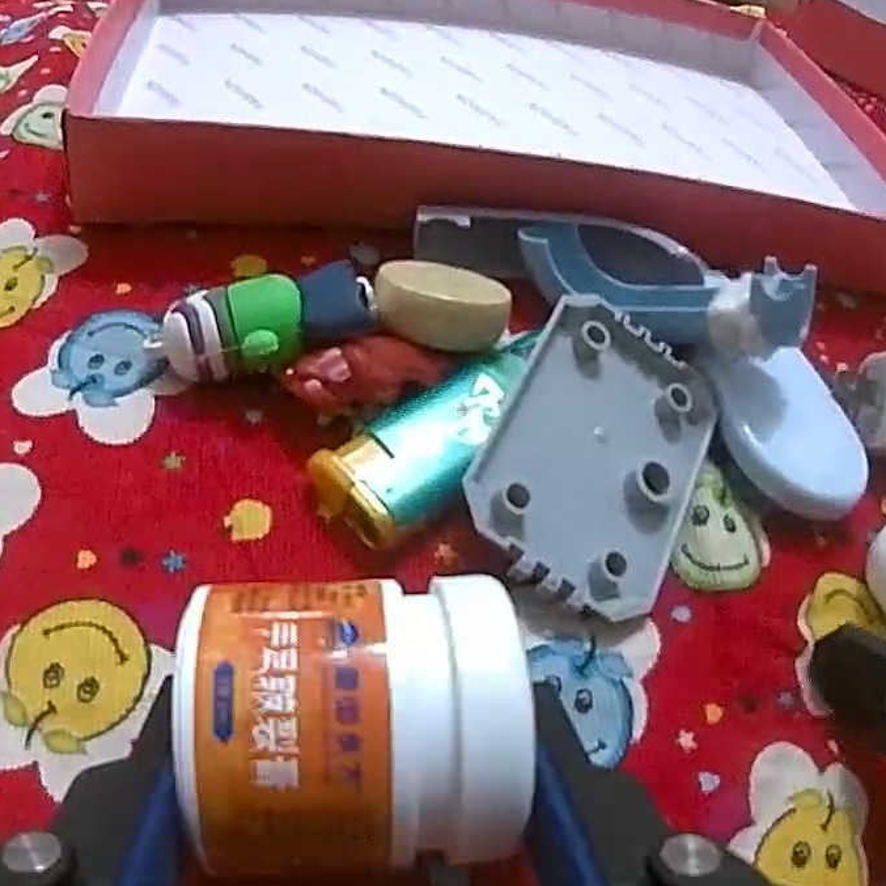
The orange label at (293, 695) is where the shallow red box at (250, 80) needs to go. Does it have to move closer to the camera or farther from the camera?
closer
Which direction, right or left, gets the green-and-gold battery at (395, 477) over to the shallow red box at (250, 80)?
left
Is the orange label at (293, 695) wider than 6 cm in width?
no
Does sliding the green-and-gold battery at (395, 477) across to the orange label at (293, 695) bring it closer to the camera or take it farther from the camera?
closer
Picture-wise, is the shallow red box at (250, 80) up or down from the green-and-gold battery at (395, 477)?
up
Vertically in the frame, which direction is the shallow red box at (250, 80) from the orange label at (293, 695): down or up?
up
